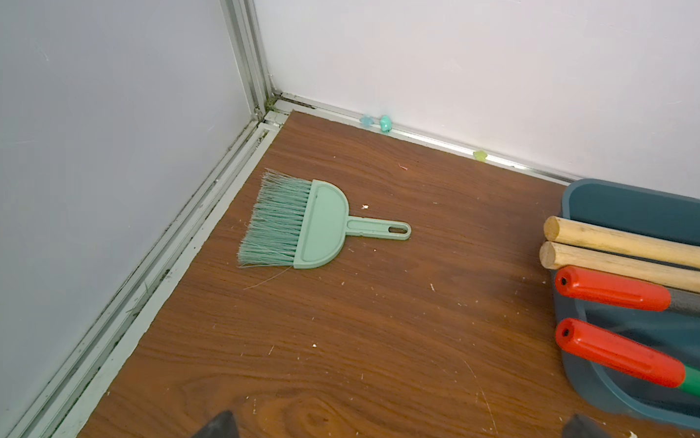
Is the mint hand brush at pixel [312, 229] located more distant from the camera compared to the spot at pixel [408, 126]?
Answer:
no
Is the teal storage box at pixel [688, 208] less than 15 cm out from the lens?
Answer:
no
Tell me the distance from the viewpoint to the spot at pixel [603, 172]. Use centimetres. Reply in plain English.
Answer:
From the lens, the spot at pixel [603, 172] is about 44.5 cm away.
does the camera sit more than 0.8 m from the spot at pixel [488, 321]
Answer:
no
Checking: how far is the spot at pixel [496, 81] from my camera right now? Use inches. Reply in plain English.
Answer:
The distance between the lens and the spot at pixel [496, 81] is 16.5 in.
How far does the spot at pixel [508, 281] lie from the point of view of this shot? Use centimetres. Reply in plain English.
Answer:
The camera sees the spot at pixel [508, 281] at a depth of 37.0 cm.
